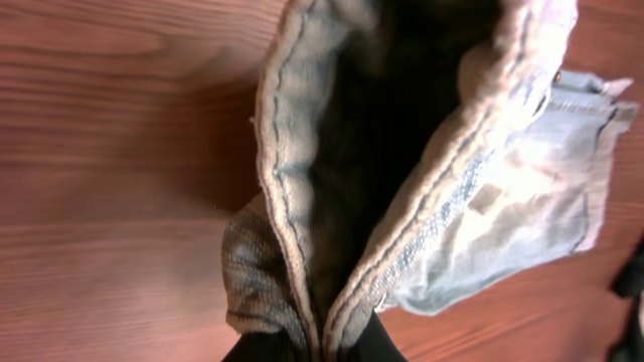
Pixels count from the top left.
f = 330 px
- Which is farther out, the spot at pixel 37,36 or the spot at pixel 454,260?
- The spot at pixel 454,260.
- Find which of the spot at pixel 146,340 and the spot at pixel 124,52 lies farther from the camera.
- The spot at pixel 146,340.
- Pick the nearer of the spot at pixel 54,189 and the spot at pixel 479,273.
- The spot at pixel 54,189.
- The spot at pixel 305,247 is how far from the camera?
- 79 millimetres.
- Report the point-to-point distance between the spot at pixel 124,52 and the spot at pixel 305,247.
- 191 millimetres.
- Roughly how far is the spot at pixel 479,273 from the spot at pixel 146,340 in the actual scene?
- 323 millimetres.
